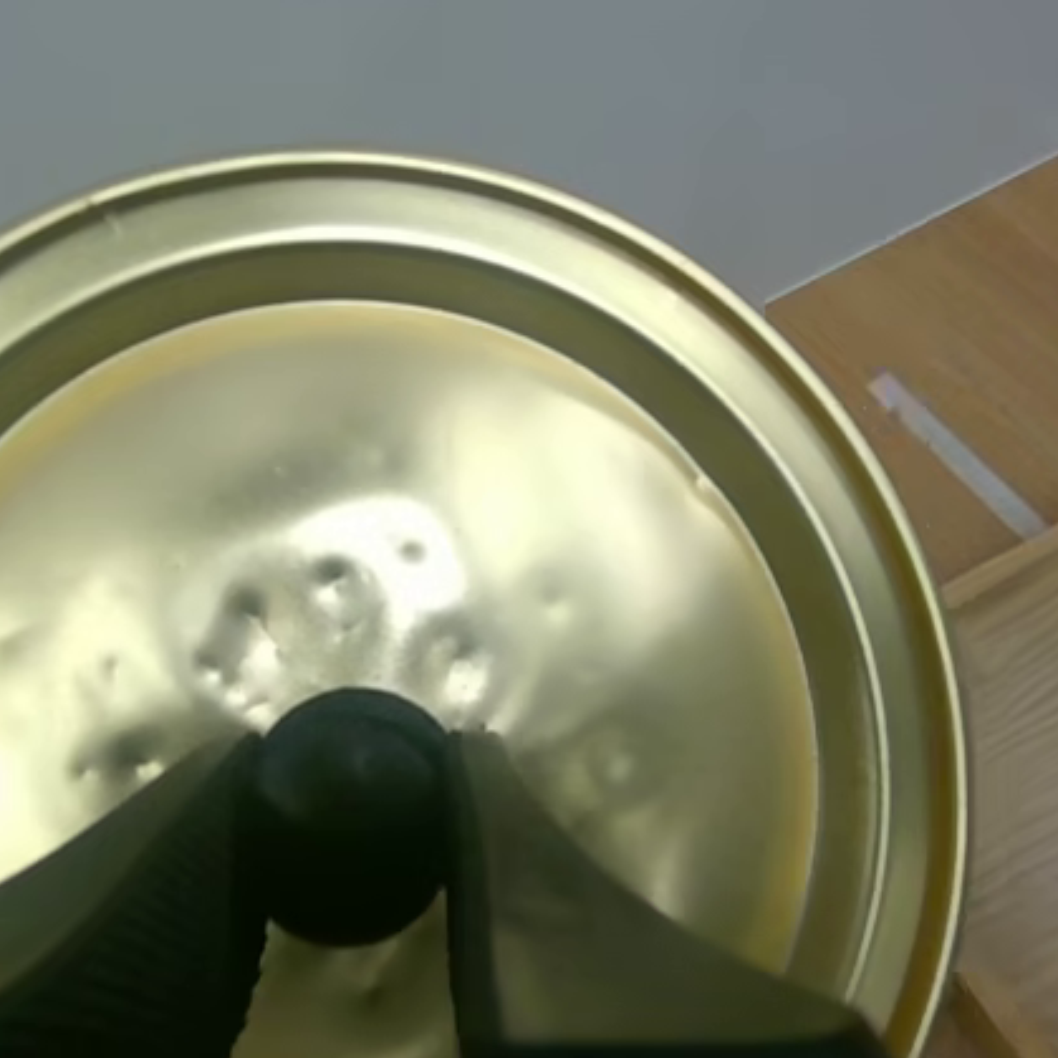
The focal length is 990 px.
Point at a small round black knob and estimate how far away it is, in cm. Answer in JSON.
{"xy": [349, 794], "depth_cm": 11.5}
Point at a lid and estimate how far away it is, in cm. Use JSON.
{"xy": [258, 433], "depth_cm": 14.8}
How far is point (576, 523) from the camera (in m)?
0.15
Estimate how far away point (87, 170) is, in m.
0.23
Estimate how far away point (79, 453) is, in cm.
14.6
